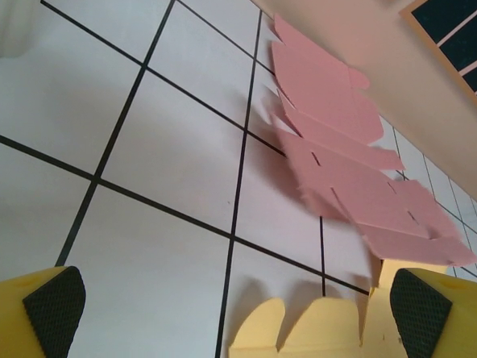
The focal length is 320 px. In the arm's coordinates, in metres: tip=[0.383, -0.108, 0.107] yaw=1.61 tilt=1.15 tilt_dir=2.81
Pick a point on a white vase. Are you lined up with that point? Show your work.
White vase: pixel (6, 11)
Going straight down, the gripper lands at: (111, 314)
Gap right in the picture ≈ -0.090 m
Gap up in the picture ≈ 0.115 m
Picture right, in the arm's axes = (cos(yaw), sin(yaw)) = (cos(1.61), sin(1.61)) = (-0.039, 0.999)
Picture up, in the arm's axes = (-sin(yaw), cos(yaw)) = (-0.999, -0.039)
Move = gap right * picture right + gap up * picture up = -0.090 * (-0.039, 0.999) + 0.115 * (-0.999, -0.039) = (-0.111, -0.094) m
Goal = tip + move = (0.383, -0.108) + (-0.111, -0.094) = (0.272, -0.202) m
Length of the move = sqrt((-0.111)^2 + (-0.094)^2) = 0.145 m
Lined up (within 0.02 m)? 0.145 >= 0.02, so no
